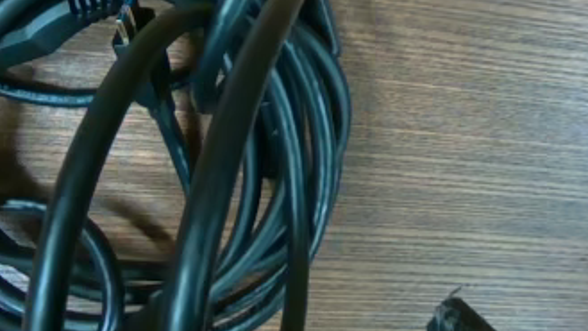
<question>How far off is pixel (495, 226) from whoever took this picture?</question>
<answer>Approximately 7.7 in.</answer>
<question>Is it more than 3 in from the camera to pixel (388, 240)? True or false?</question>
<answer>true</answer>
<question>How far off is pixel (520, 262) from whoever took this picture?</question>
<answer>It's about 7.8 in away.</answer>
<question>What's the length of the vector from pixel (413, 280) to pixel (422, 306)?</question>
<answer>Around 0.4 in.</answer>
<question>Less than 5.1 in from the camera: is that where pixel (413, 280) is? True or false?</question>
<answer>false</answer>
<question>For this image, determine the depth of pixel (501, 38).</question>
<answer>The camera is 6.9 in from pixel (501, 38).</answer>
